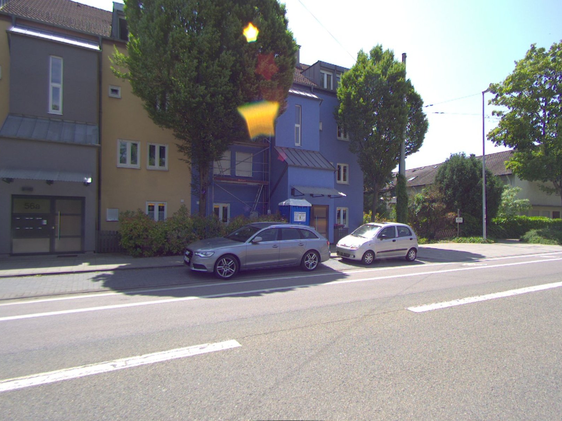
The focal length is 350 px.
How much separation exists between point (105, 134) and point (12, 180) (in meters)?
4.51

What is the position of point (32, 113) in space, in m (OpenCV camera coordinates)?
(-9.59, -3.62, 13.69)

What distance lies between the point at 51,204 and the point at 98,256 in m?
2.56

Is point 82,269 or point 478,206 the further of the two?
point 478,206

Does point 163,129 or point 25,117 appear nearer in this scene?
point 25,117

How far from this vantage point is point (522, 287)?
22.9 ft

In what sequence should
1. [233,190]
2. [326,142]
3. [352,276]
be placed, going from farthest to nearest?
[326,142]
[233,190]
[352,276]

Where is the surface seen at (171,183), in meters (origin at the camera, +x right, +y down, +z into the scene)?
(-5.35, -1.27, 17.16)

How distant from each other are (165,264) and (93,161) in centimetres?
741

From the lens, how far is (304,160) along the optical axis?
18.1 meters

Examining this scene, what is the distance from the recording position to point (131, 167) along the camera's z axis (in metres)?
16.3

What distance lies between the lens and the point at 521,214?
3499 centimetres

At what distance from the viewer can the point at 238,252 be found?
10.00 meters

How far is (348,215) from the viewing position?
881 inches

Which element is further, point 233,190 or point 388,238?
point 233,190

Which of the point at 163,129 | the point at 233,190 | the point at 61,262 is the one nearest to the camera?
the point at 61,262

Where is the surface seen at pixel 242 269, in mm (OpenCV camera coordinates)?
(-1200, 1767, 10783)

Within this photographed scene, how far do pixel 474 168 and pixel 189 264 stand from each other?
24.3m

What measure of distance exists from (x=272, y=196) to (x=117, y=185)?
7.46 meters

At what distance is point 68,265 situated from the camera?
10462mm

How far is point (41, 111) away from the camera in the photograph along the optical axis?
13.8 m

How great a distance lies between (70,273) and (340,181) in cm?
1608

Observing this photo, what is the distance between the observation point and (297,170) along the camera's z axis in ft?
57.9
